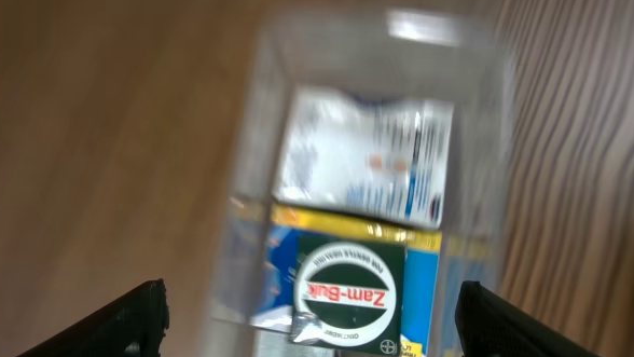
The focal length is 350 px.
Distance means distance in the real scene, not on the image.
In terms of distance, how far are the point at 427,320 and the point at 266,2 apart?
0.276 metres

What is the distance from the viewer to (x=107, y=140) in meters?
0.294

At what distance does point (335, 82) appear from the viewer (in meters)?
0.281

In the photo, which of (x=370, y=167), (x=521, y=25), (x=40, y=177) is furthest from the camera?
(x=40, y=177)

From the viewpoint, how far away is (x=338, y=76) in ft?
0.924

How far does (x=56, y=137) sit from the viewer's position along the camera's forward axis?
0.299 metres

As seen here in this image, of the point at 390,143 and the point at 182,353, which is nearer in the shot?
the point at 390,143

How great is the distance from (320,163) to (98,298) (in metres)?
0.208

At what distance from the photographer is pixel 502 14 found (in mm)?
275

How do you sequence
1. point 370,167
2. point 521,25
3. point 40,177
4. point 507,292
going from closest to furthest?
1. point 370,167
2. point 507,292
3. point 521,25
4. point 40,177

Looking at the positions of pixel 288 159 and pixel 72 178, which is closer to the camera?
pixel 288 159

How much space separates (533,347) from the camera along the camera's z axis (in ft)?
0.209

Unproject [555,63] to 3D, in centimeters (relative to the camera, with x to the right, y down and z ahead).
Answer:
(18.2, -8.8, 26.5)

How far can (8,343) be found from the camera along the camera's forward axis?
274mm

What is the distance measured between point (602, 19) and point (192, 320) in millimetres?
386

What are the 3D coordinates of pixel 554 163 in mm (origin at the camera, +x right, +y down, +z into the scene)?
(173, -11, 253)

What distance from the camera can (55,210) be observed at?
0.946ft

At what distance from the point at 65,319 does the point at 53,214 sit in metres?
0.086

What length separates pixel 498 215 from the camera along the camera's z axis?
25.2cm

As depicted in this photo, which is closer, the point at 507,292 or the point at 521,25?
the point at 507,292

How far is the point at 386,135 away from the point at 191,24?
0.674 feet

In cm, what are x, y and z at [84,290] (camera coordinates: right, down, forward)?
(-18.5, 8.9, 27.5)

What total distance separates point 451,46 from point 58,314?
376mm
